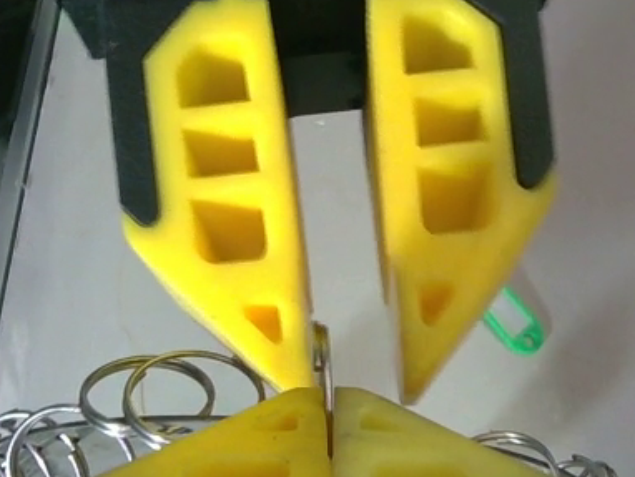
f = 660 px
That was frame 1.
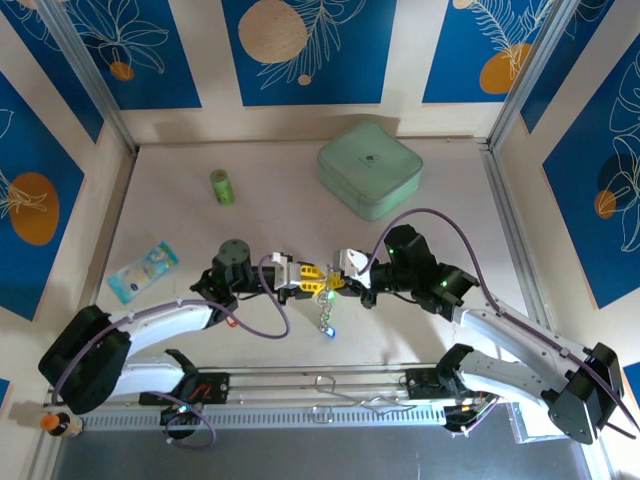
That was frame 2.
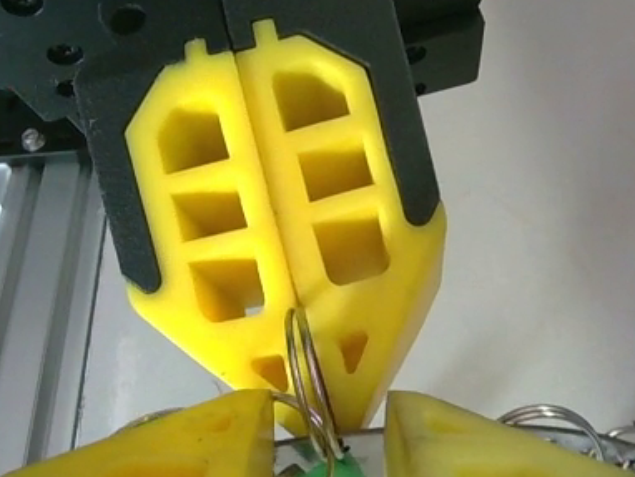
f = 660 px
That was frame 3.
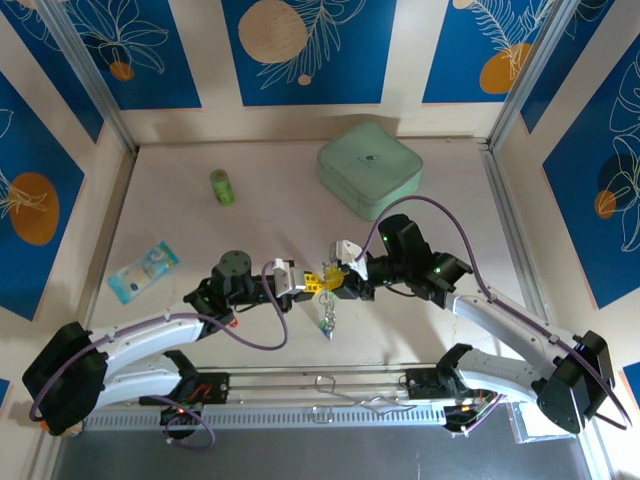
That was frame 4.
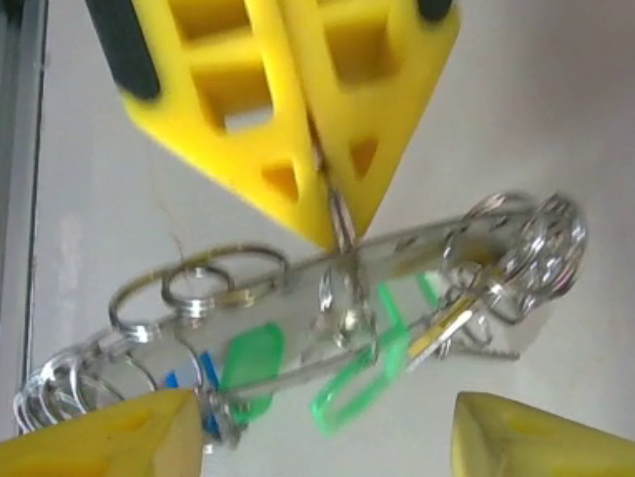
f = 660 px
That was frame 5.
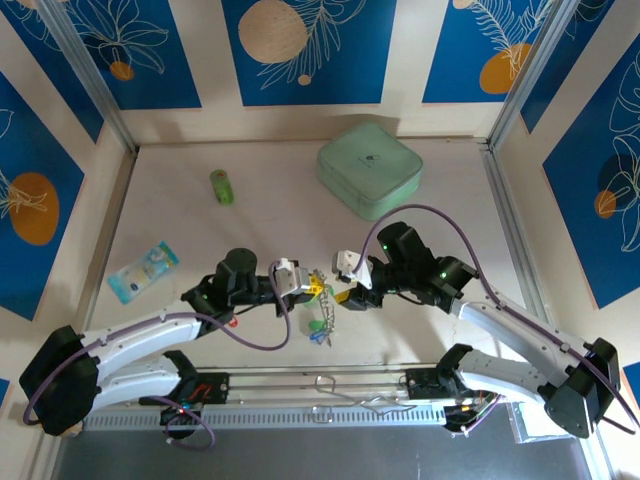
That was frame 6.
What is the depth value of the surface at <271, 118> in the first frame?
about 0.100 m

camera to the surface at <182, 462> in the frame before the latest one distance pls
about 0.085 m

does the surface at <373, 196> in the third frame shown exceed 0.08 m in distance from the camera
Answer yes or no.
yes

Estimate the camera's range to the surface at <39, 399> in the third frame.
about 0.315 m

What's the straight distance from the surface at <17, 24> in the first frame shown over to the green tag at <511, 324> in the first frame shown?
about 0.337 m

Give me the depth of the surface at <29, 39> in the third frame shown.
about 0.117 m

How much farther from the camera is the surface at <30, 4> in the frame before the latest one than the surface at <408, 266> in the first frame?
0.249 m

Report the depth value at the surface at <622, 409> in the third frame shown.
about 0.296 m

